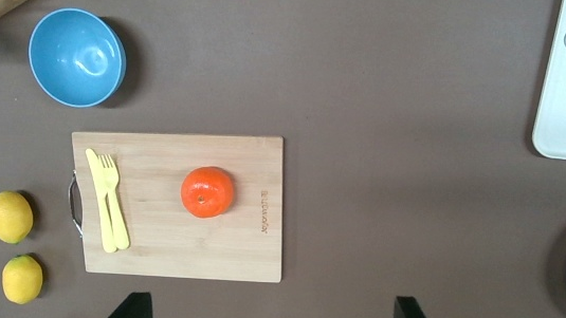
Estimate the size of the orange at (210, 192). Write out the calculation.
Actual span ≈ 7.6 cm
Opposite edges: (181, 192), (234, 192)
Apparent span = 234 − 181 = 53 px
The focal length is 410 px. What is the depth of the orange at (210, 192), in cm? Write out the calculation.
Distance from the camera = focal length × actual span / apparent span = 410 × 7.6 / 53 = 58.8 cm
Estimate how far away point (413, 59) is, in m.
0.596
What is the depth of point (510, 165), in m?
0.619
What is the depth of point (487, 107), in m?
0.604
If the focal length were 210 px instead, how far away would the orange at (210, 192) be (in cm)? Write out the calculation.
Distance from the camera = focal length × actual span / apparent span = 210 × 7.6 / 53 = 30.1 cm
